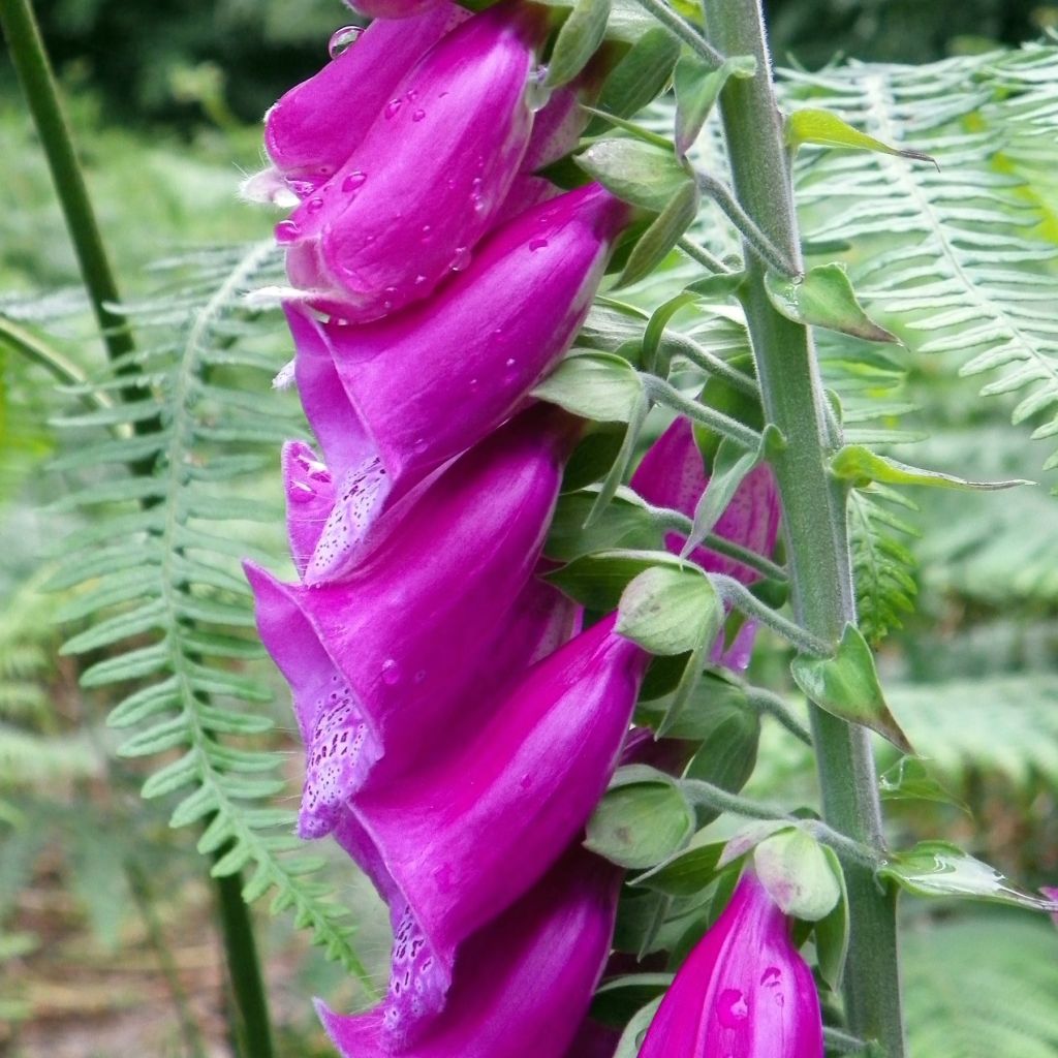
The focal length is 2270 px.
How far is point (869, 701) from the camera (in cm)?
22.2
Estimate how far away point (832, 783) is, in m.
0.240
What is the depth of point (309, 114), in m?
0.236
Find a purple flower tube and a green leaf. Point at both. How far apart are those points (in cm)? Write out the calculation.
Purple flower tube: pixel (413, 615), depth ≈ 22.7 cm
Green leaf: pixel (898, 472), depth ≈ 22.6 cm
Offset across the image ≈ 5.0 cm
Depth offset = 22.7 − 22.6 = 0.1 cm
Distance = √(offset across the image² + depth offset²) = √(5.0² + 0.1²) = 5.0 cm
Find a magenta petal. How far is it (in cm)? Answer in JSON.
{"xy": [498, 805], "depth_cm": 22.5}
